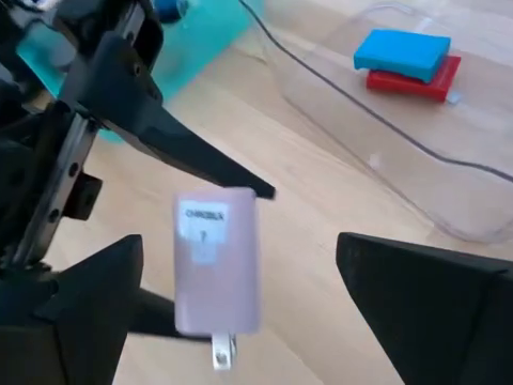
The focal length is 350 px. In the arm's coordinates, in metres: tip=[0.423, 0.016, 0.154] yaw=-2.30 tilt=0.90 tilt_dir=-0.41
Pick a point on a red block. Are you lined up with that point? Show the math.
Red block: at (423, 88)
Going straight down, the gripper lands at: (244, 249)
Error right in the image ≈ 0.111 m
Error up in the image ≈ 0.165 m
Image right, in the arm's axes = (cos(yaw), sin(yaw)) = (cos(-2.30), sin(-2.30)) = (-0.666, -0.746)
Image up, in the arm's axes = (-sin(yaw), cos(yaw)) = (0.746, -0.666)
Move = error right × image right + error up × image up = 0.111 × (-0.666, -0.746) + 0.165 × (0.746, -0.666) = (0.049, -0.193) m
Goal = tip + move = (0.423, 0.016) + (0.049, -0.193) = (0.472, -0.177) m
Length of the move = √(0.049² + (-0.193)²) = 0.199 m
Lined up (within 0.02 m)? 0.199 ≥ 0.02, so no
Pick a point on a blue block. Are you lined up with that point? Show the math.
Blue block: at (402, 49)
Going straight down, the gripper lands at: (244, 249)
Error right in the image ≈ 0.101 m
Error up in the image ≈ 0.192 m
Image right, in the arm's axes = (cos(yaw), sin(yaw)) = (cos(-2.30), sin(-2.30)) = (-0.666, -0.746)
Image up, in the arm's axes = (-sin(yaw), cos(yaw)) = (0.746, -0.666)
Move = error right × image right + error up × image up = 0.101 × (-0.666, -0.746) + 0.192 × (0.746, -0.666) = (0.076, -0.203) m
Goal = tip + move = (0.423, 0.016) + (0.076, -0.203) = (0.499, -0.187) m
Length of the move = √(0.076² + (-0.203)²) = 0.217 m
Lined up (within 0.02 m)? 0.217 ≥ 0.02, so no
